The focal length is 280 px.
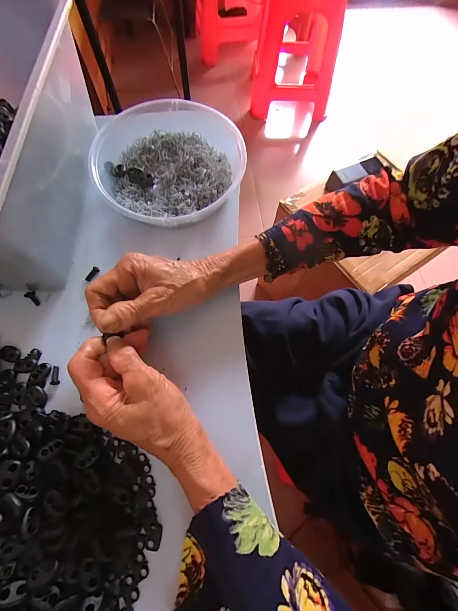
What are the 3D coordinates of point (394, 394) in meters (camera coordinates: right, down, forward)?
(0.179, 0.097, 0.299)

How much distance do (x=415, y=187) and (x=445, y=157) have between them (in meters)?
0.031

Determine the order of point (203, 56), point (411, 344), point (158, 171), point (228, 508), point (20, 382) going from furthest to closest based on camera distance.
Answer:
point (203, 56) > point (158, 171) > point (411, 344) > point (20, 382) > point (228, 508)

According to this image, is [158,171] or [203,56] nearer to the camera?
[158,171]

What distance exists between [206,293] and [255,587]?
22.4 cm

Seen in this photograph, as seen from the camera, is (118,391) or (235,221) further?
(235,221)

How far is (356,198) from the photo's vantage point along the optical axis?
289 millimetres

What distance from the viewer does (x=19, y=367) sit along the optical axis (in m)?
0.285

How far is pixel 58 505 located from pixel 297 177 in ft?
5.509

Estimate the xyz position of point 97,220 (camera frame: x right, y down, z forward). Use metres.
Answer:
(-0.167, -0.107, 0.350)

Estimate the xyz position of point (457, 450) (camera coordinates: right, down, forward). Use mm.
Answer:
(175, 111, 212)

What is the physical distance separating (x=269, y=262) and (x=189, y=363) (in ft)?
0.454

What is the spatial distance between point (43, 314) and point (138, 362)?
0.521ft

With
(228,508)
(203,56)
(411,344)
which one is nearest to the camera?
(228,508)

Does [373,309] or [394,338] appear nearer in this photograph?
[394,338]

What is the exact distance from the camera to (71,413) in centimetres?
27.2

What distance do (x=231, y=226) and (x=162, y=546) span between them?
13.23 inches

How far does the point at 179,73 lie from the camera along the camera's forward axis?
5.039 ft

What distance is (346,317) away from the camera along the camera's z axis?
0.427 m

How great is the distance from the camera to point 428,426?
0.249 metres

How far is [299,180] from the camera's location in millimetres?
1561

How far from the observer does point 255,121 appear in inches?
58.15

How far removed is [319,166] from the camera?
1.557 metres
